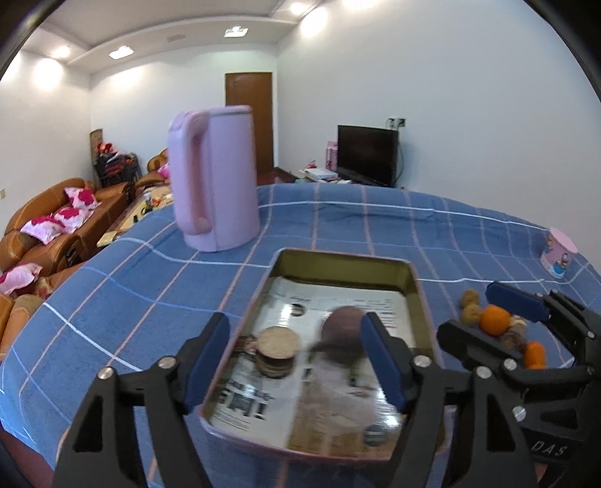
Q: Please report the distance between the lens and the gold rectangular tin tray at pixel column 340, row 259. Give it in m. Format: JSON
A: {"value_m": 0.248}
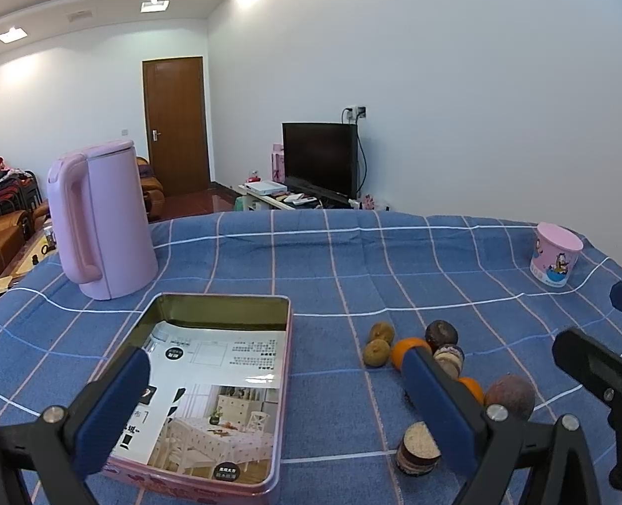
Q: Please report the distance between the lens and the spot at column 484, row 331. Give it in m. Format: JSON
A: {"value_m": 0.319}
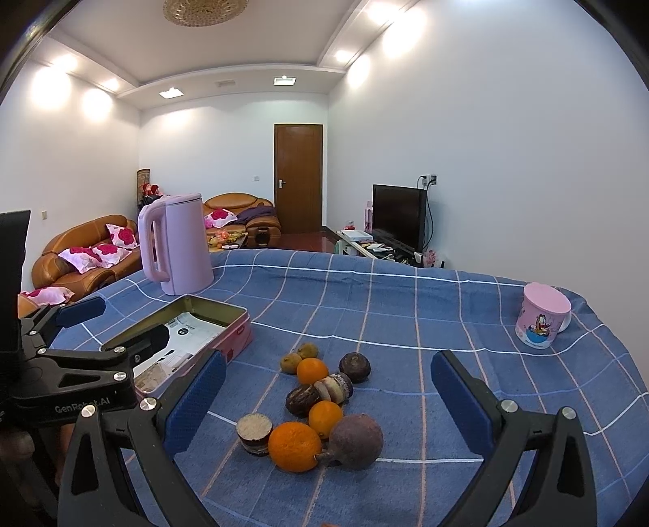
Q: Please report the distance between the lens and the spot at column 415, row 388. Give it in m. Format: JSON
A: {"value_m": 0.264}
